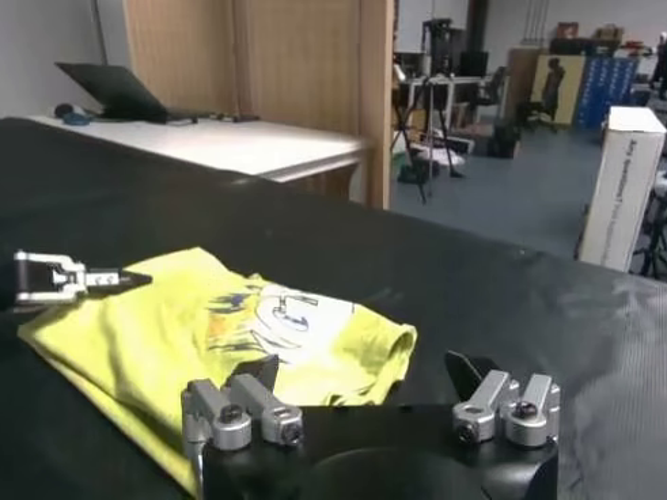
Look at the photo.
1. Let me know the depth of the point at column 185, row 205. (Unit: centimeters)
77.1
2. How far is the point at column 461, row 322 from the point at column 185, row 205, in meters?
0.523
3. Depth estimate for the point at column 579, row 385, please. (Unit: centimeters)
36.0
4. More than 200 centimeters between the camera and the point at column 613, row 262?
No.
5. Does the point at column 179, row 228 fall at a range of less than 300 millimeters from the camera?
No.
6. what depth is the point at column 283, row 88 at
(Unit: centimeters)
182.2
